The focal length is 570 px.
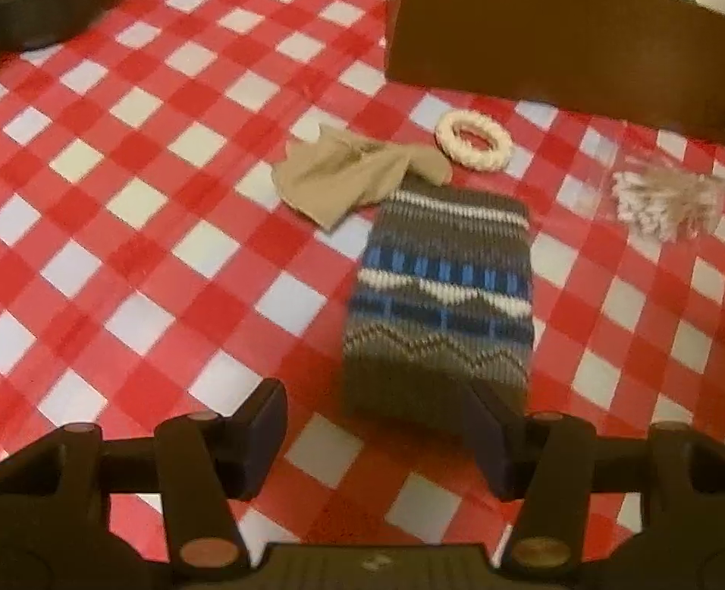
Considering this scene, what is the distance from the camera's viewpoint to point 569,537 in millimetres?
64

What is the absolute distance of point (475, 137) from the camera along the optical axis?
0.352 m

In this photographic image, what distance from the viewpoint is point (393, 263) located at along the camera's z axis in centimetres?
28.9

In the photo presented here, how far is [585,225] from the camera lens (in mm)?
334

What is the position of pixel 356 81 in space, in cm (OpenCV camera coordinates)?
(-0.5, -14.3, 36.2)

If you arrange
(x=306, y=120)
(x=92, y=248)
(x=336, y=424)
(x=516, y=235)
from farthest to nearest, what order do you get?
1. (x=306, y=120)
2. (x=516, y=235)
3. (x=92, y=248)
4. (x=336, y=424)

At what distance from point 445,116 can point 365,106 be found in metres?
0.053

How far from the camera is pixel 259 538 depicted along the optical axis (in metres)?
0.231

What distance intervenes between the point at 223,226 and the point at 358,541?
0.177 metres

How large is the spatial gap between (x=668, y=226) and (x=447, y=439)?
8.12 inches

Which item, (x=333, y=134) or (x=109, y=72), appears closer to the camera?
(x=333, y=134)

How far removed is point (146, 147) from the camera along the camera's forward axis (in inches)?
12.56

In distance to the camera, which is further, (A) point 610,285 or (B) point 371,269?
(A) point 610,285

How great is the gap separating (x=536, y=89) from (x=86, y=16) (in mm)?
337

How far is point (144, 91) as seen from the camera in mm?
338

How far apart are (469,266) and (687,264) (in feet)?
0.541

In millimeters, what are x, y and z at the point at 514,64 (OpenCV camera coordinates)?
(101, -152, 343)

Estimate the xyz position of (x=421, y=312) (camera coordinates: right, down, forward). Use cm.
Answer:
(2.8, 0.8, 27.4)

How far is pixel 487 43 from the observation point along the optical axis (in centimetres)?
33.0

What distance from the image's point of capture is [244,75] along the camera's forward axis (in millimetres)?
354

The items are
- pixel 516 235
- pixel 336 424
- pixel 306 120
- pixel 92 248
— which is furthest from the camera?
pixel 306 120

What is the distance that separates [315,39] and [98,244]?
0.698 feet

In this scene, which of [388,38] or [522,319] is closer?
[522,319]
